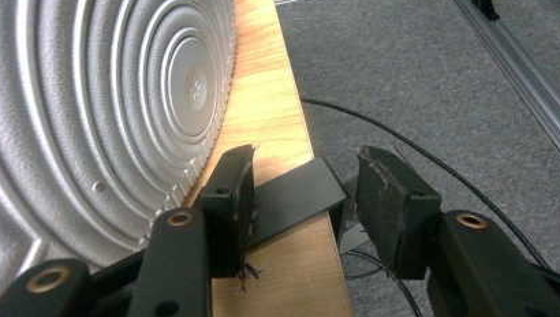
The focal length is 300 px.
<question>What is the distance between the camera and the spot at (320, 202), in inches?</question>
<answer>4.4</answer>
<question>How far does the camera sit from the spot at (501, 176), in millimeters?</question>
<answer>759</answer>
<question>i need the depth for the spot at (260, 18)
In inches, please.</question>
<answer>7.0</answer>
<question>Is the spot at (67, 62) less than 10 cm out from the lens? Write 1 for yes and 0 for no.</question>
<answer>1</answer>
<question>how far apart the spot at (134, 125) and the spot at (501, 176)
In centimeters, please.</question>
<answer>91.1</answer>
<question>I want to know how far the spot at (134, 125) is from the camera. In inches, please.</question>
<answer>3.3</answer>
